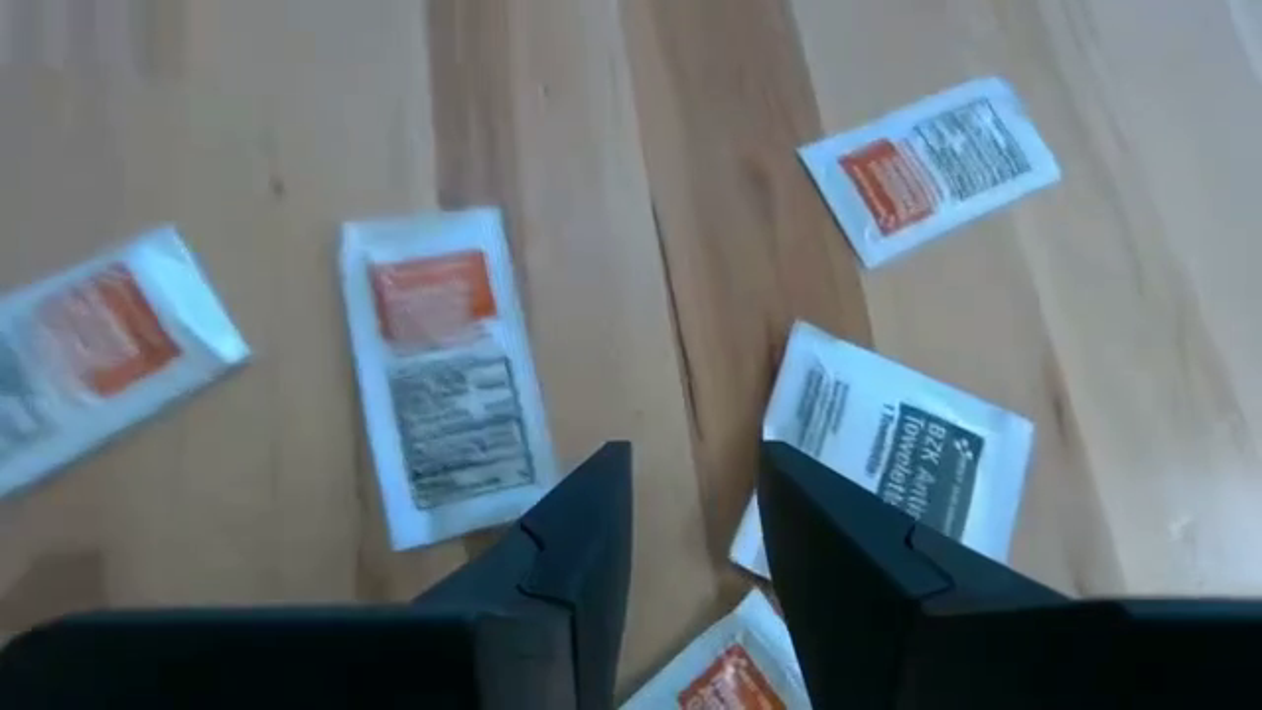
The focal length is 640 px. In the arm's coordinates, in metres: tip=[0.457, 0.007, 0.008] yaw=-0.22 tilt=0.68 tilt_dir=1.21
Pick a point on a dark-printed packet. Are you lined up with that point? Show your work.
Dark-printed packet: at (898, 454)
Spot straight below the gripper: (687, 476)
Error right in the picture ≈ 0.044 m
Error up in the picture ≈ 0.006 m
Picture right, in the arm's axes = (cos(yaw), sin(yaw)) = (cos(-0.22), sin(-0.22)) = (0.976, -0.218)
Picture up, in the arm's axes = (-sin(yaw), cos(yaw)) = (0.218, 0.976)
Move = error right × picture right + error up × picture up = 0.044 × (0.976, -0.218) + 0.006 × (0.218, 0.976) = (0.044, -0.004) m
New position = tip + move = (0.457, 0.007) + (0.044, -0.004) = (0.501, 0.003) m
Distance to move = √(0.044² + (-0.004)²) = 0.044 m
Lined up (within 0.02 m)? 0.044 ≥ 0.02, so no
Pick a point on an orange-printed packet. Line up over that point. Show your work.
Orange-printed packet: at (444, 375)
Spot straight below the gripper: (687, 476)
Error right in the picture ≈ -0.046 m
Error up in the picture ≈ 0.017 m
Picture right, in the arm's axes = (cos(yaw), sin(yaw)) = (cos(-0.22), sin(-0.22)) = (0.976, -0.218)
Picture up, in the arm's axes = (-sin(yaw), cos(yaw)) = (0.218, 0.976)
Move = error right × picture right + error up × picture up = -0.046 × (0.976, -0.218) + 0.017 × (0.218, 0.976) = (-0.041, 0.027) m
New position = tip + move = (0.457, 0.007) + (-0.041, 0.027) = (0.416, 0.034) m
Distance to move = √((-0.041)² + 0.027²) = 0.049 m
Lined up before moving (within 0.02 m)? 0.049 ≥ 0.02, so no
